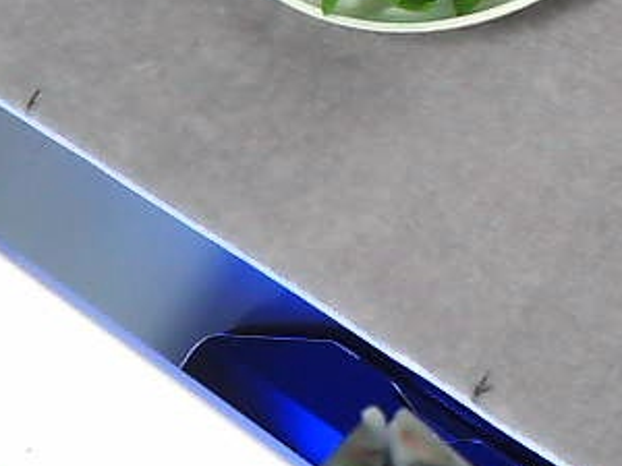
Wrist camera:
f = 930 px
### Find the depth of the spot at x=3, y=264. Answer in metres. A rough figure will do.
It's 0.39 metres away.

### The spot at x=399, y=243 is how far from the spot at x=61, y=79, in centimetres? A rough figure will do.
About 16 centimetres.

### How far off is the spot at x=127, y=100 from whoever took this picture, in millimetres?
Around 385 millimetres.

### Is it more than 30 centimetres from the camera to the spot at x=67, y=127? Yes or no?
Yes

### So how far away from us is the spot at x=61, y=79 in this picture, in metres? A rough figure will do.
The spot at x=61, y=79 sits about 0.40 metres away.

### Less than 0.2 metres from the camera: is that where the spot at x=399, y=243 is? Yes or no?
No

